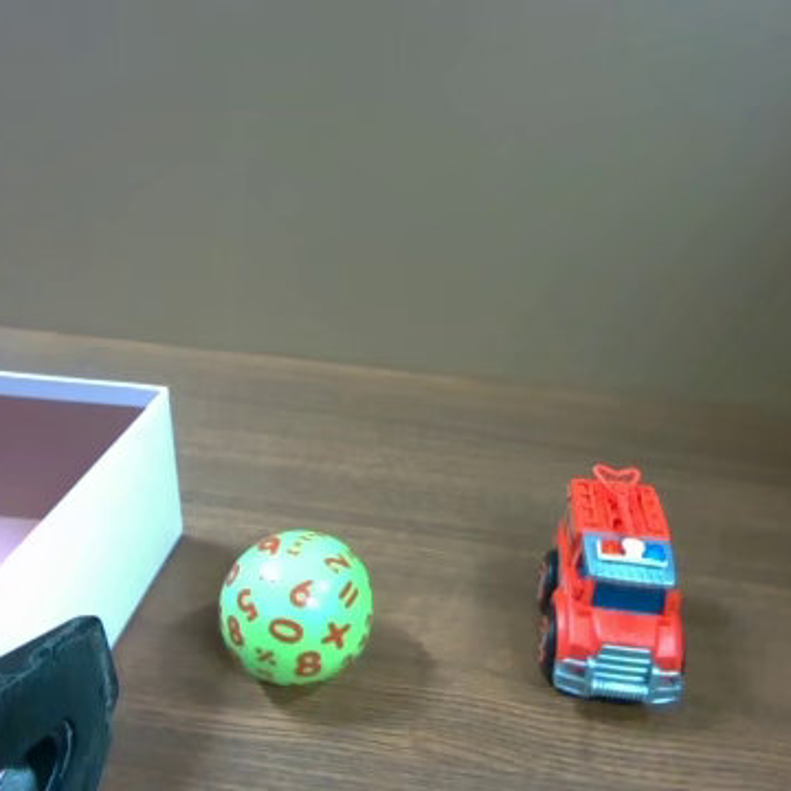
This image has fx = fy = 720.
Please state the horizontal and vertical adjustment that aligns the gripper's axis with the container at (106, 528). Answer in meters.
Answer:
It's 0.155 meters to the left and 0.104 meters down.
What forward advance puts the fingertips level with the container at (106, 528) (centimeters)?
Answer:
Approx. 17.4 centimeters.
